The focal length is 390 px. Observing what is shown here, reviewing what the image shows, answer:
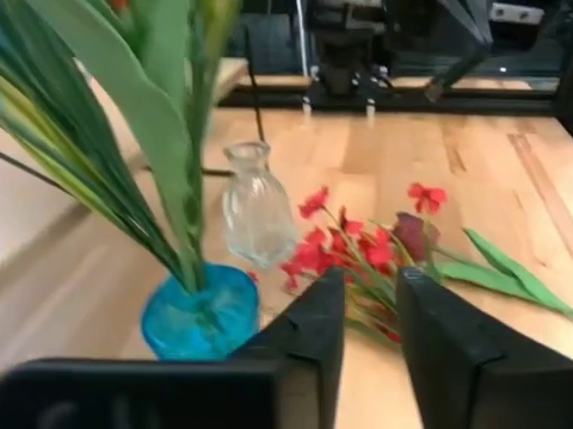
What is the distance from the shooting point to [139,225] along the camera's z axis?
199mm

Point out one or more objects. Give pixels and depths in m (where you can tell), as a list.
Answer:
- clear glass vase (252,215)
- blue vase (199,312): 0.231 m

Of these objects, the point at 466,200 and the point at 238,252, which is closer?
the point at 238,252

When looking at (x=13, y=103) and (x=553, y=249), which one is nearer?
(x=13, y=103)

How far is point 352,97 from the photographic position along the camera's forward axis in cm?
65.0

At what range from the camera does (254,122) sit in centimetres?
65.1

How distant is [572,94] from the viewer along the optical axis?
55.4 centimetres

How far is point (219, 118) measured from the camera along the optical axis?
675mm

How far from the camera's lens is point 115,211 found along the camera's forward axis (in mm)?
187

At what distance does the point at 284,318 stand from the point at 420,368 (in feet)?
0.108

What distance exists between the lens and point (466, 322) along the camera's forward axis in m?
0.068

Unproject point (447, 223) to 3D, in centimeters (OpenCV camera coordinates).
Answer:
(17.3, 1.0, 40.1)

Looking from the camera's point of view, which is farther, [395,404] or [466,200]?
[466,200]

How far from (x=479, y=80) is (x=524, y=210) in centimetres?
42.2

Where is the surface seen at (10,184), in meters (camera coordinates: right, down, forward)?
(-0.156, -0.017, 0.234)

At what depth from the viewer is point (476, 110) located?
2.004ft

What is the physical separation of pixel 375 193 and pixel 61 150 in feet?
1.154

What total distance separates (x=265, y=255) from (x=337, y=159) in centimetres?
21.9
